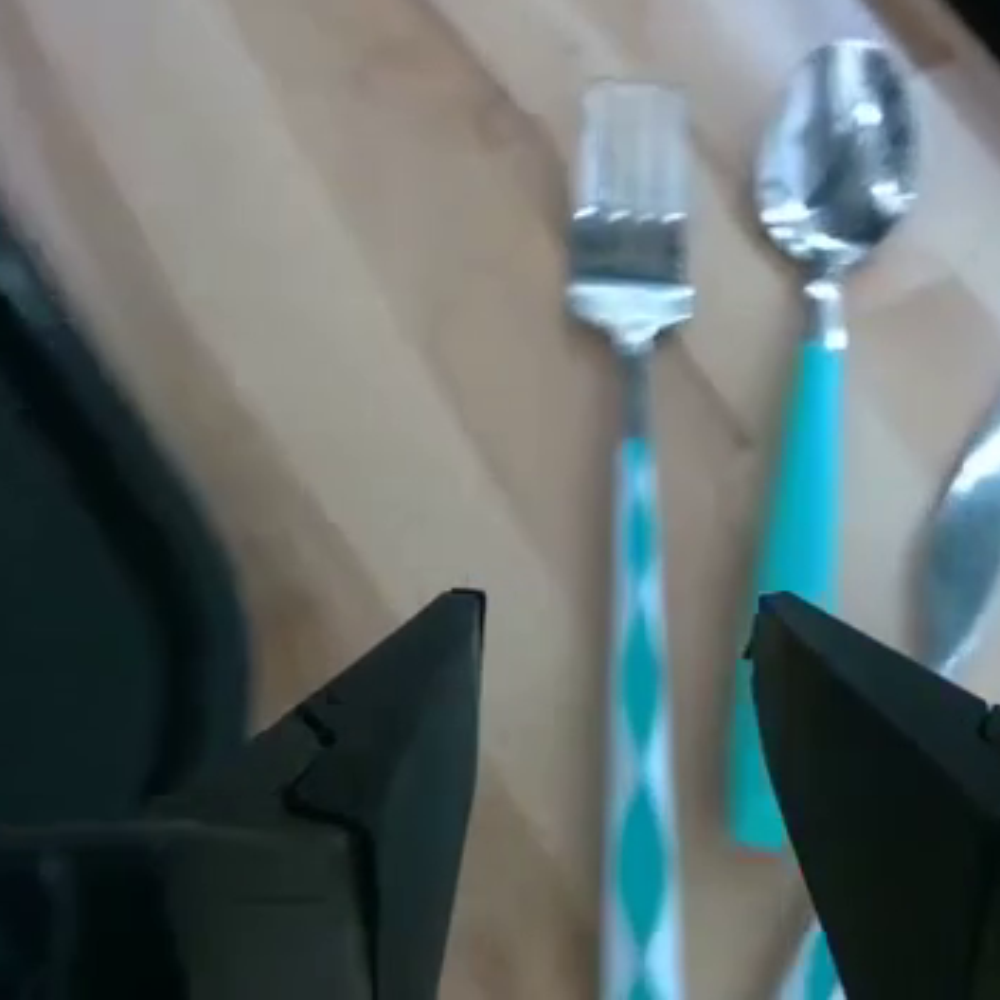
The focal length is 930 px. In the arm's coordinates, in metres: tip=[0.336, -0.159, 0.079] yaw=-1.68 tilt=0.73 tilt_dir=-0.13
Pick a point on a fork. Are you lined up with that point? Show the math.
Fork: at (634, 464)
Where the gripper would land if lowered vertically: (584, 735)
Error right in the picture ≈ 0.011 m
Error up in the picture ≈ 0.059 m
Picture right, in the arm's axes = (cos(yaw), sin(yaw)) = (cos(-1.68), sin(-1.68)) = (-0.109, -0.994)
Picture up, in the arm's axes = (-sin(yaw), cos(yaw)) = (0.994, -0.109)
Move = error right × picture right + error up × picture up = 0.011 × (-0.109, -0.994) + 0.059 × (0.994, -0.109) = (0.057, -0.017) m
Goal = tip + move = (0.336, -0.159) + (0.057, -0.017) = (0.393, -0.176) m
Length of the move = √(0.057² + (-0.017)²) = 0.059 m
Lined up (within 0.02 m)? 0.059 ≥ 0.02, so no
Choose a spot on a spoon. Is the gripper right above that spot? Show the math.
Spoon: at (825, 316)
Where the gripper would land if lowered vertically: (584, 735)
Error right in the picture ≈ 0.059 m
Error up in the picture ≈ 0.100 m
Picture right, in the arm's axes = (cos(yaw), sin(yaw)) = (cos(-1.68), sin(-1.68)) = (-0.109, -0.994)
Picture up, in the arm's axes = (-sin(yaw), cos(yaw)) = (0.994, -0.109)
Move = error right × picture right + error up × picture up = 0.059 × (-0.109, -0.994) + 0.100 × (0.994, -0.109) = (0.093, -0.070) m
Goal = tip + move = (0.336, -0.159) + (0.093, -0.070) = (0.429, -0.229) m
Length of the move = √(0.093² + (-0.070)²) = 0.116 m
Lined up (within 0.02 m)? 0.116 ≥ 0.02, so no
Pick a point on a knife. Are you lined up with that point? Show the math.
Knife: at (995, 504)
Where the gripper would land if lowered vertically: (584, 735)
Error right in the picture ≈ 0.098 m
Error up in the picture ≈ 0.054 m
Picture right, in the arm's axes = (cos(yaw), sin(yaw)) = (cos(-1.68), sin(-1.68)) = (-0.109, -0.994)
Picture up, in the arm's axes = (-sin(yaw), cos(yaw)) = (0.994, -0.109)
Move = error right × picture right + error up × picture up = 0.098 × (-0.109, -0.994) + 0.054 × (0.994, -0.109) = (0.043, -0.103) m
Goal = tip + move = (0.336, -0.159) + (0.043, -0.103) = (0.379, -0.262) m
Length of the move = √(0.043² + (-0.103)²) = 0.112 m
Lined up (within 0.02 m)? 0.112 ≥ 0.02, so no
